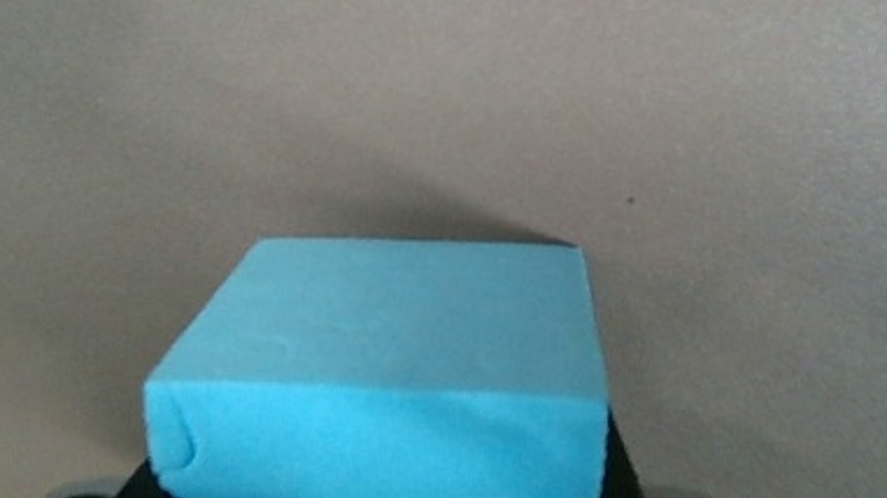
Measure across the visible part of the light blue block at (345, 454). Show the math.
Physical size ~ 5.9 cm
Edges: (152, 454), (601, 454)
Size in the image = 601 - 152 = 449 px
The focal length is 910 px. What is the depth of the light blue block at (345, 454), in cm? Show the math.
Depth = focal length * physical size / size in the image = 910 * 5.9 / 449 = 12.0 cm
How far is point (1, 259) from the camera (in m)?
0.18
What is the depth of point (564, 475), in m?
0.12
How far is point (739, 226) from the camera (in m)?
0.17
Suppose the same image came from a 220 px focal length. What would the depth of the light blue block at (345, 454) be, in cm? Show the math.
Depth = focal length * physical size / size in the image = 220 * 5.9 / 449 = 2.9 cm
